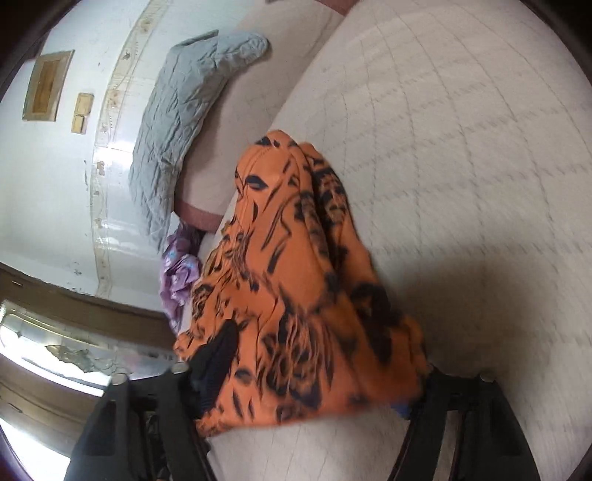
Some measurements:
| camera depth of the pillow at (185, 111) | 0.356 metres |
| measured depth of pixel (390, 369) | 0.072 metres |
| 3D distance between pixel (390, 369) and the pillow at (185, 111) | 0.529 metres |
